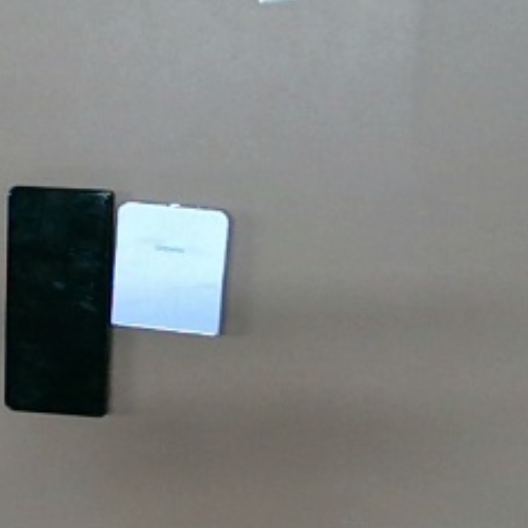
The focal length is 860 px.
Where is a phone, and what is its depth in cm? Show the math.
Pixel: (58, 227)
Edges: (56, 410), (61, 189)
Size in pixels = √((61 - 56)² + (410 - 189)²) = 221 px
Real size ≈ 15.4 cm
Distance = focal length × real size / size in pixels = 860 × 15.4 / 221 = 59.9 cm
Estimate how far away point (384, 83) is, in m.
0.561
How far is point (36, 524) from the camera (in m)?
0.624
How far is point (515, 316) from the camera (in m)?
0.580
